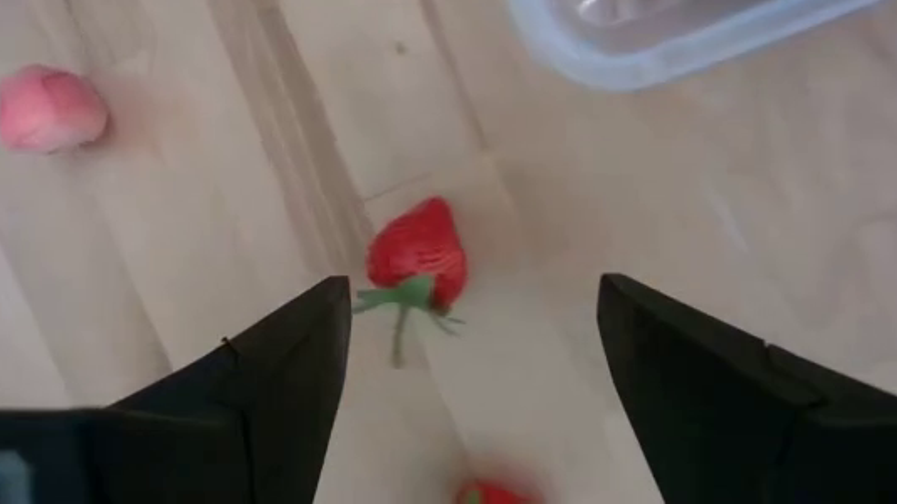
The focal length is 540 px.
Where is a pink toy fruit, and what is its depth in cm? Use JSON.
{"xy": [49, 111], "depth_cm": 17.0}
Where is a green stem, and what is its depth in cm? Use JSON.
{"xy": [415, 293], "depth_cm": 15.6}
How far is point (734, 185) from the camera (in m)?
0.168
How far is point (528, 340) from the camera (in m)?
0.183
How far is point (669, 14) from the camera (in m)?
0.166
